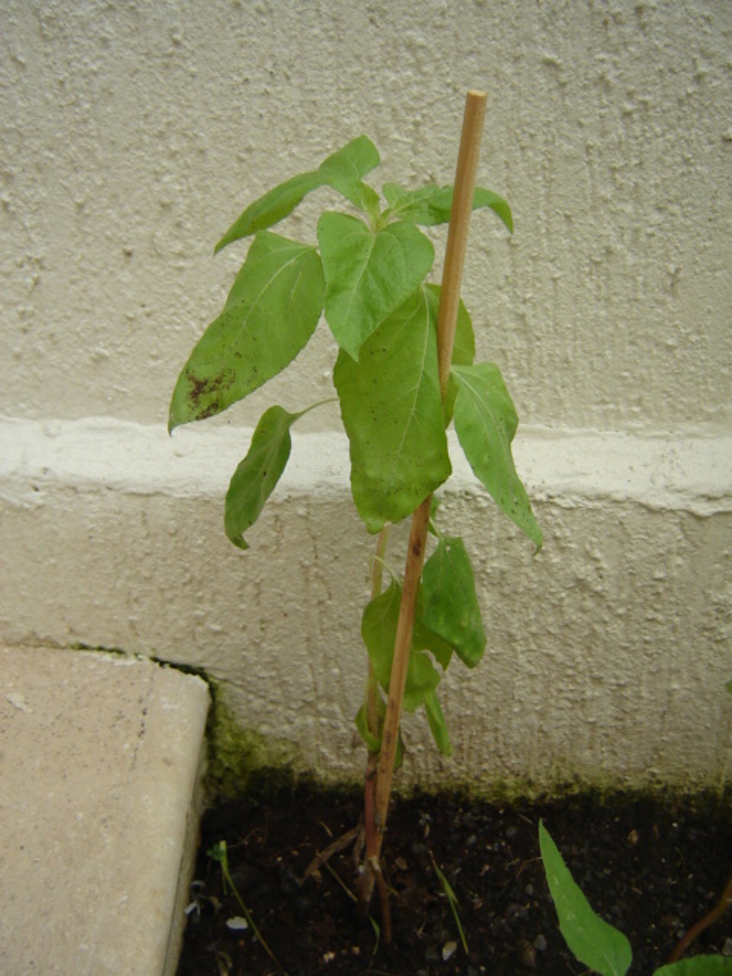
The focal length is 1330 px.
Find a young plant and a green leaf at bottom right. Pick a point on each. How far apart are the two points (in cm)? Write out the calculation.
Young plant: pixel (377, 410), depth: about 70.9 cm
Green leaf at bottom right: pixel (491, 441), depth: about 72.4 cm
Gap across the image: about 6.4 cm
Depth gap = 72.4 - 70.9 = 1.5 cm
Total distance = sqrt(gap across the image^2 + depth gap^2) = sqrt(6.4^2 + 1.5^2) = 6.6 cm
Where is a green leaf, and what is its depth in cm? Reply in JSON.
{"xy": [394, 415], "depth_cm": 70.7}
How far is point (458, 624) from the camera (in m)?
0.838
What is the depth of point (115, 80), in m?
0.932
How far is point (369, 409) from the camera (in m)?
0.710
